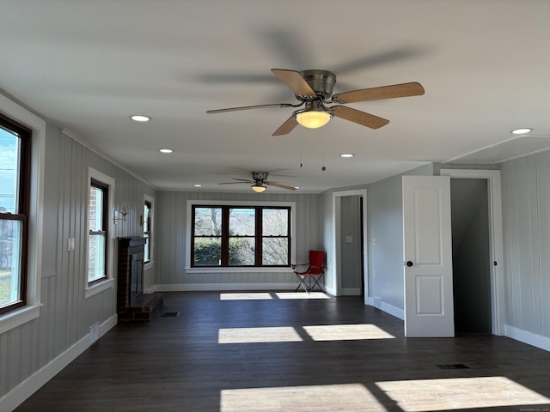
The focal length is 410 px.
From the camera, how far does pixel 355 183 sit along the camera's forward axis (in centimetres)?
782

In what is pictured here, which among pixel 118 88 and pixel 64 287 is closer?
pixel 118 88

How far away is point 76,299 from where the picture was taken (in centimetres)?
432

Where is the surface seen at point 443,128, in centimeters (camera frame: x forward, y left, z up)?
(384, -159, 73)

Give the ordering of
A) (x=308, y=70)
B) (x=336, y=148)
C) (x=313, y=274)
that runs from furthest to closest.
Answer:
(x=313, y=274), (x=336, y=148), (x=308, y=70)

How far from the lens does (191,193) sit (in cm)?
947

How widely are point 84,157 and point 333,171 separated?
3623mm

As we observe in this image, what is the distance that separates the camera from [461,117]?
11.4ft

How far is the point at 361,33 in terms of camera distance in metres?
2.04

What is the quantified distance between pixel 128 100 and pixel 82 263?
88.1 inches

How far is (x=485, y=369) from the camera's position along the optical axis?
400 cm

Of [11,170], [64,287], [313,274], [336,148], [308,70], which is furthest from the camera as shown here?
[313,274]

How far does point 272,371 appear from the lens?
12.8ft

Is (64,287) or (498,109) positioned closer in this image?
(498,109)

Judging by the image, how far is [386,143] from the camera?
450 centimetres

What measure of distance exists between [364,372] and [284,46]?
3.08 metres

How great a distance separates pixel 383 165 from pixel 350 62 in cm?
366

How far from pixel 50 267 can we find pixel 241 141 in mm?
2204

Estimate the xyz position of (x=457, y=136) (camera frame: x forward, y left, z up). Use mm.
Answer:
(4168, -1872, 709)

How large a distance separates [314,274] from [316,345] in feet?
14.4

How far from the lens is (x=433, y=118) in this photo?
11.6ft

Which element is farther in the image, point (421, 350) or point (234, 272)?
point (234, 272)

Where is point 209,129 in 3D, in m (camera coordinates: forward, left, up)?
(3.88, 0.63, 0.73)
